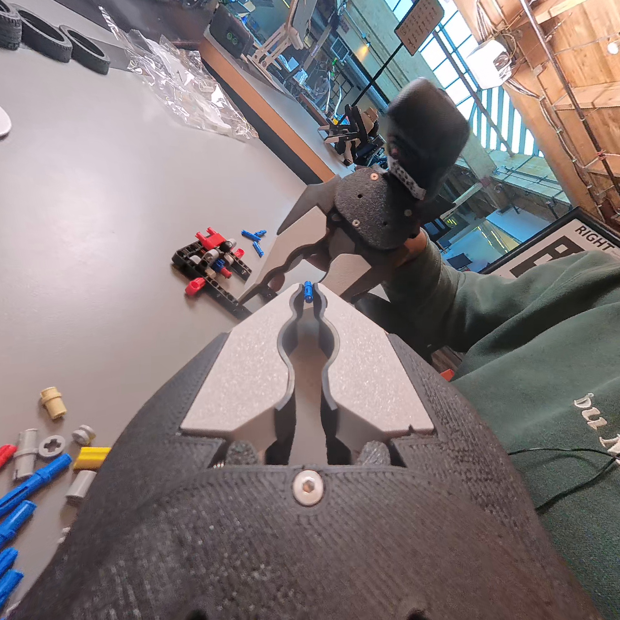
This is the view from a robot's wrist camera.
depth reading for the spot at pixel (537, 476) (cm): 21.3
the spot at pixel (353, 18) z-depth (cm): 429.9
farther target (the spot at pixel (502, 105), the spot at pixel (356, 579)): spot at pixel (502, 105)
distance from camera to the spot at pixel (181, 82) (cm): 42.2
shallower of the spot at pixel (118, 286) and the spot at pixel (339, 158): spot at pixel (118, 286)
Distance (the spot at pixel (339, 158), the spot at pixel (353, 18)) (cm): 535.2
